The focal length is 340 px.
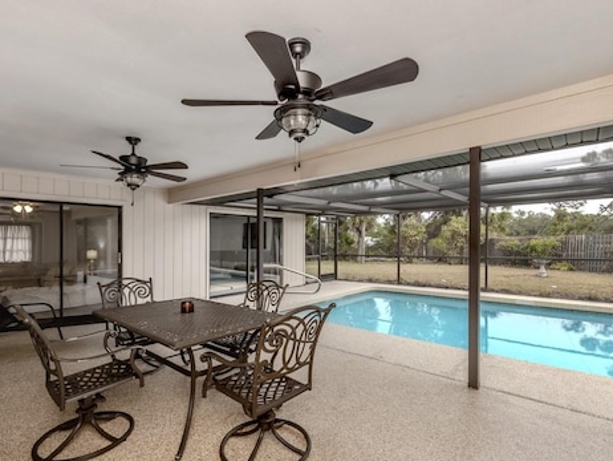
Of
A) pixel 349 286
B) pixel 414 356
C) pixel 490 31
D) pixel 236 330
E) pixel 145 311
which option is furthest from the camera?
pixel 349 286

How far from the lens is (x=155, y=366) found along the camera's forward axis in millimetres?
3293

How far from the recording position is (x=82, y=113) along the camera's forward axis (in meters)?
2.86

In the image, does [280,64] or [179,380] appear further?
[179,380]

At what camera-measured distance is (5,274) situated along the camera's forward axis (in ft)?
15.2

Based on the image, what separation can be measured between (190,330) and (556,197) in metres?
7.93

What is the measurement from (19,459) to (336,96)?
278 cm

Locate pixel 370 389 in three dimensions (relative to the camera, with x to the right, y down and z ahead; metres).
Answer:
(0.56, 1.43, 2.99)

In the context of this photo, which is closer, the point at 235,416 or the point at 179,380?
the point at 235,416

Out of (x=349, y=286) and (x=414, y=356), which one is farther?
(x=349, y=286)

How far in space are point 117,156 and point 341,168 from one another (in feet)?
8.96

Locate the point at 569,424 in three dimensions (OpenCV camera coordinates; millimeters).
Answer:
(1888, 1411, 2510)

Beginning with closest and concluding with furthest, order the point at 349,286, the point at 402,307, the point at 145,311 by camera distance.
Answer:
the point at 145,311 < the point at 402,307 < the point at 349,286

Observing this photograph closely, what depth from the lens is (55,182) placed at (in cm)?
510

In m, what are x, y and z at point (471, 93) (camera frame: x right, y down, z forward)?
(1.22, -1.00, 2.76)

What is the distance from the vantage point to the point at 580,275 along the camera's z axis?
798cm

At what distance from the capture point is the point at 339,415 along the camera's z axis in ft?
8.21

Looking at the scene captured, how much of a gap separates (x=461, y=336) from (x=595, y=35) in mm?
4796

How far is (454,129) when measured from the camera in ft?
10.6

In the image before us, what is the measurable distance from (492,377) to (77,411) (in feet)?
11.8

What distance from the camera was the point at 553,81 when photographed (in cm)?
260

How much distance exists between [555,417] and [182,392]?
295cm

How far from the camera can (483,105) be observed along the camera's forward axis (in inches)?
118
